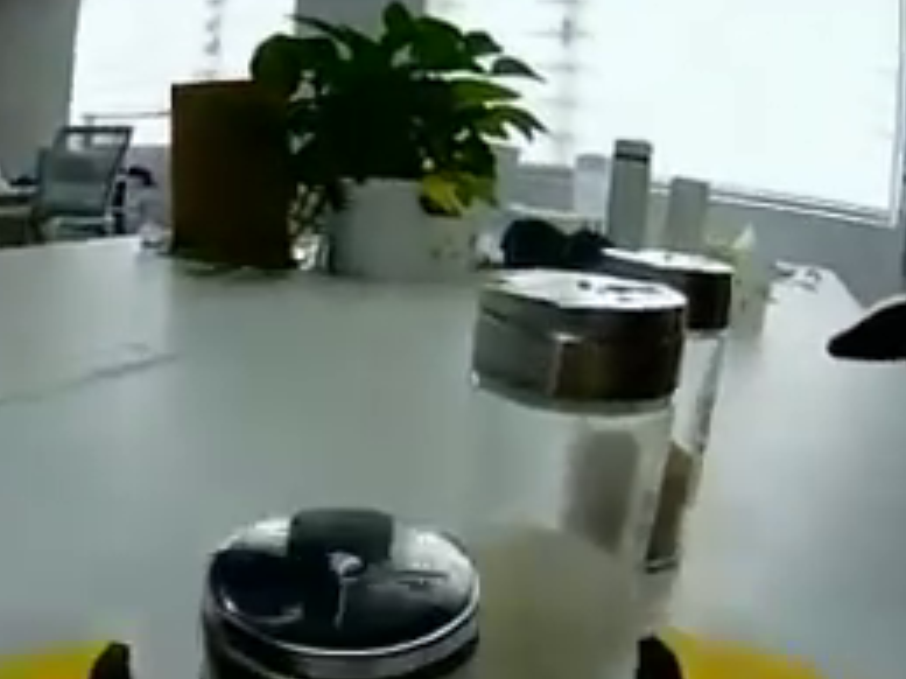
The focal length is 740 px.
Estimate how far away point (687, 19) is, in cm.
212.2
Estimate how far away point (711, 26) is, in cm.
208.8
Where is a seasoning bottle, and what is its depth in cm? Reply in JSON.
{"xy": [341, 614], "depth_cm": 9.6}
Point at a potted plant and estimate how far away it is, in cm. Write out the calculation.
Location: (404, 113)
Edge pixels: (292, 160), (537, 121)
Apparent span = sqrt((537 - 292)^2 + (160 - 121)^2) = 248 px
True span: about 31.7 cm
Distance from the camera = focal length * true span / apparent span = 740 * 31.7 / 248 = 94.6 cm
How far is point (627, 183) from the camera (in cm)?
107.5
